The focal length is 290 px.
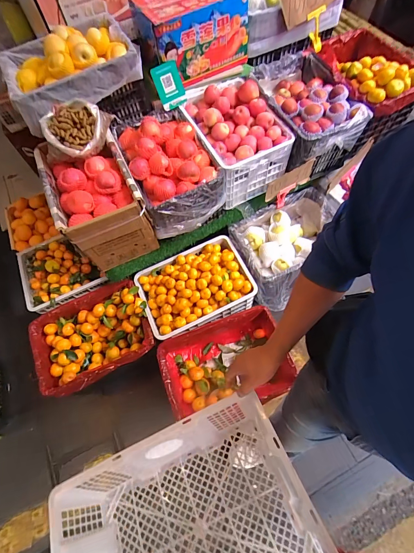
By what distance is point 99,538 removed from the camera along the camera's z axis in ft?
2.095

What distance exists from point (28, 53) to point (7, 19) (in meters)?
0.223

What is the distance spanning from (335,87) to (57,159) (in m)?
1.230

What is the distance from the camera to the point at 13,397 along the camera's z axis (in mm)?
1476

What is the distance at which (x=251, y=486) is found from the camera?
2.145ft

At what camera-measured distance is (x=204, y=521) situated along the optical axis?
0.638 metres

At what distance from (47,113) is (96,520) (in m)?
1.322

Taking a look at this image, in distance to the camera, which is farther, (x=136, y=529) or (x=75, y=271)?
(x=75, y=271)

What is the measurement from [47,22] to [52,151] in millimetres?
673

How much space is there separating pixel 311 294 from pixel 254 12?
1.462 metres

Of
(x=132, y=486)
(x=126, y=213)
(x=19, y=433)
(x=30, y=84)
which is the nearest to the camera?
(x=132, y=486)

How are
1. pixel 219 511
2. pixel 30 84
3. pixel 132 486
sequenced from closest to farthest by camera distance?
pixel 219 511 → pixel 132 486 → pixel 30 84

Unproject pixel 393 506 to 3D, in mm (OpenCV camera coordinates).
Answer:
(793, 974, 1231)

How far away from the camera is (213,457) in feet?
2.315

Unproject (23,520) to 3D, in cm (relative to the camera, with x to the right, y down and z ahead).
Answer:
(-78.4, 104.3, 124.1)

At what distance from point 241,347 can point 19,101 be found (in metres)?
1.335

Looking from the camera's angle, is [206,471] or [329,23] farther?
[329,23]

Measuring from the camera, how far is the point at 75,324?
1393 mm

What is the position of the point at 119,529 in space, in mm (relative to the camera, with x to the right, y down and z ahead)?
(-202, 583, 670)

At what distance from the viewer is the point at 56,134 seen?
3.653ft

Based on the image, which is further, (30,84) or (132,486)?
(30,84)

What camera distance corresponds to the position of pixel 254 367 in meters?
0.565

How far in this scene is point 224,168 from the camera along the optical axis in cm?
116.0
